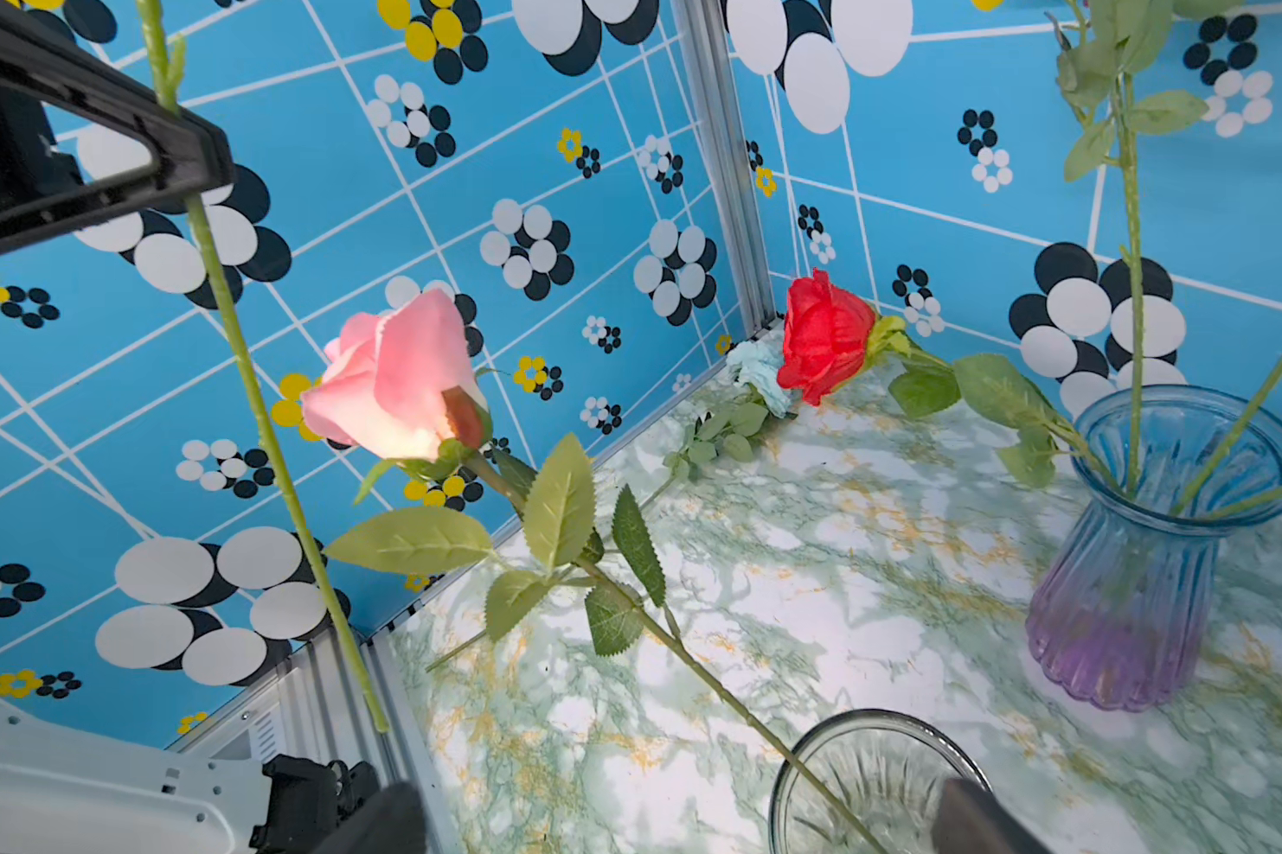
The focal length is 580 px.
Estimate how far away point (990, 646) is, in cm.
49.8
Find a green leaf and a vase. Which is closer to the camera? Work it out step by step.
Green leaf: at (420, 539), depth ≈ 22.4 cm
Vase: at (1118, 608), depth ≈ 36.6 cm
Comparison: 22.4 < 36.6
Closer: green leaf
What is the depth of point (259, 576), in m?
0.67
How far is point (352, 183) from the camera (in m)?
0.55
